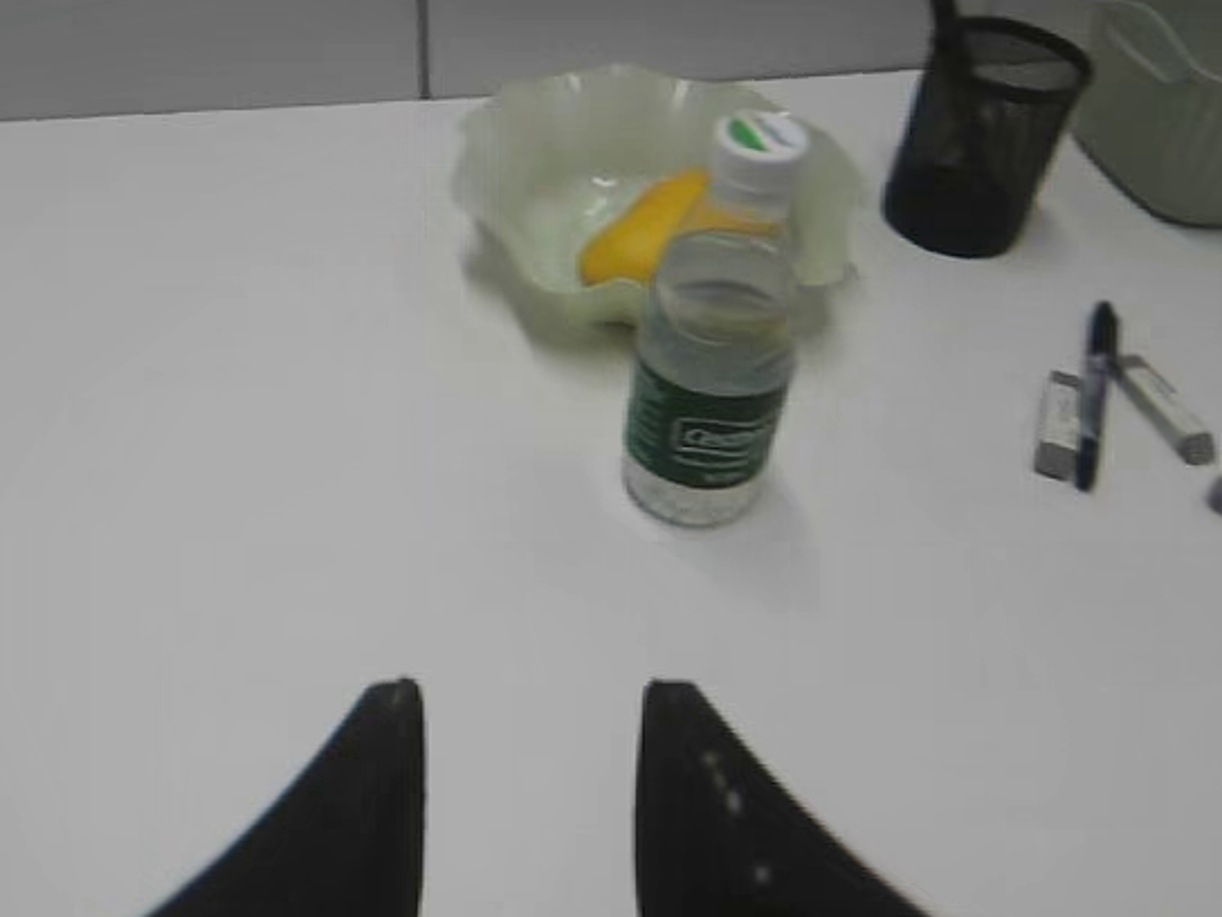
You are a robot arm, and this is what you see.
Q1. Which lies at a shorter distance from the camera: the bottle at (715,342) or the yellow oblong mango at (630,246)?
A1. The bottle.

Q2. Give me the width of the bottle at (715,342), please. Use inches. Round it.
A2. 2 in.

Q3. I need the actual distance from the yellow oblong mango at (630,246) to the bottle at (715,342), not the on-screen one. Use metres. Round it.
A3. 0.15 m.

